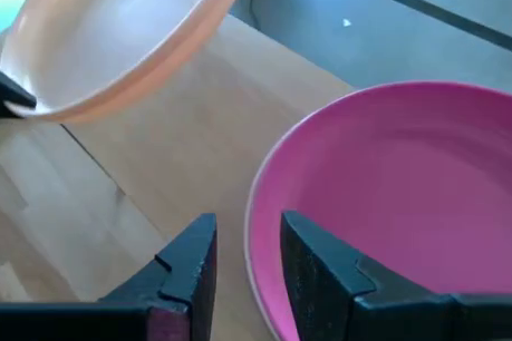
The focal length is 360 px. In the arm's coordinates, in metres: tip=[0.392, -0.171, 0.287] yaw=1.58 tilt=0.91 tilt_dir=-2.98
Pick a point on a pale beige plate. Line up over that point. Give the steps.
Pale beige plate: pixel (114, 22)
Going straight down, the gripper lands at: (269, 295)
Offset right in the image ≈ -0.083 m
Offset up in the image ≈ 0.156 m
Image right, in the arm's axes = (cos(yaw), sin(yaw)) = (cos(1.58), sin(1.58)) = (-0.009, 1.000)
Image up, in the arm's axes = (-sin(yaw), cos(yaw)) = (-1.000, -0.009)
Move = offset right × image right + offset up × image up = -0.083 × (-0.009, 1.000) + 0.156 × (-1.000, -0.009) = (-0.155, -0.084) m
Target = tip + move = (0.392, -0.171) + (-0.155, -0.084) = (0.237, -0.255) m
Distance to move = √((-0.155)² + (-0.084)²) = 0.176 m
Already lined up (within 0.02 m)? 0.176 ≥ 0.02, so no
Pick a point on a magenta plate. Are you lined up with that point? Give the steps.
Magenta plate: pixel (419, 167)
Going straight down, the gripper lands at: (269, 295)
Offset right in the image ≈ 0.101 m
Offset up in the image ≈ 0.077 m
Image right, in the arm's axes = (cos(yaw), sin(yaw)) = (cos(1.58), sin(1.58)) = (-0.009, 1.000)
Image up, in the arm's axes = (-sin(yaw), cos(yaw)) = (-1.000, -0.009)
Move = offset right × image right + offset up × image up = 0.101 × (-0.009, 1.000) + 0.077 × (-1.000, -0.009) = (-0.078, 0.100) m
Target = tip + move = (0.392, -0.171) + (-0.078, 0.100) = (0.314, -0.071) m
Distance to move = √((-0.078)² + 0.100²) = 0.127 m
Lined up (within 0.02 m)? 0.127 ≥ 0.02, so no
